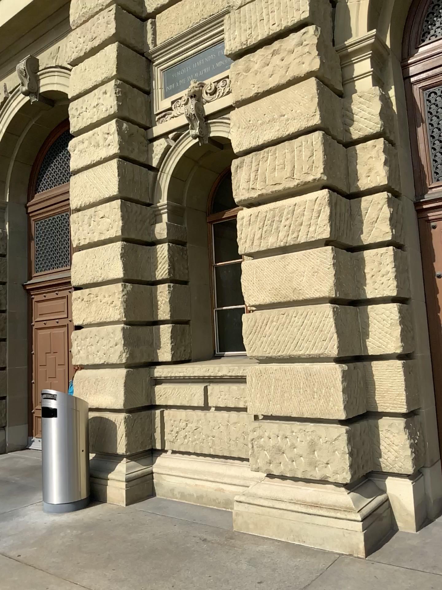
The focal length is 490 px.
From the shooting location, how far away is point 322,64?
4434 millimetres

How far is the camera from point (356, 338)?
4.40m

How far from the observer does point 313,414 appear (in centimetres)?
422

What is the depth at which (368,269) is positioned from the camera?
4.46 metres

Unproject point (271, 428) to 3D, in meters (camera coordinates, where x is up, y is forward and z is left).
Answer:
(-1.24, 4.35, -0.46)

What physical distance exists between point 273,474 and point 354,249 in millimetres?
2159

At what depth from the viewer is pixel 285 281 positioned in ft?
14.5

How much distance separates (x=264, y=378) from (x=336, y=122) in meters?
2.43

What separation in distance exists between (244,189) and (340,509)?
9.37 feet

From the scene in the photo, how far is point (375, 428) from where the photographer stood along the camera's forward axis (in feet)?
14.4

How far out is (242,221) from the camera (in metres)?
4.59

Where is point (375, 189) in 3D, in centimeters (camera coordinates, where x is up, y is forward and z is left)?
(92, 451, -143)

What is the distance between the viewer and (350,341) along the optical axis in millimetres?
4375

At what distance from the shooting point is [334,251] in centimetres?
445

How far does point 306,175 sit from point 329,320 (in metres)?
1.30

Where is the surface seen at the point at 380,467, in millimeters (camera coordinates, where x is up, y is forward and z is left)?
(-1611, 4414, -1438)

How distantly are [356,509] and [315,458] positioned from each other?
52cm
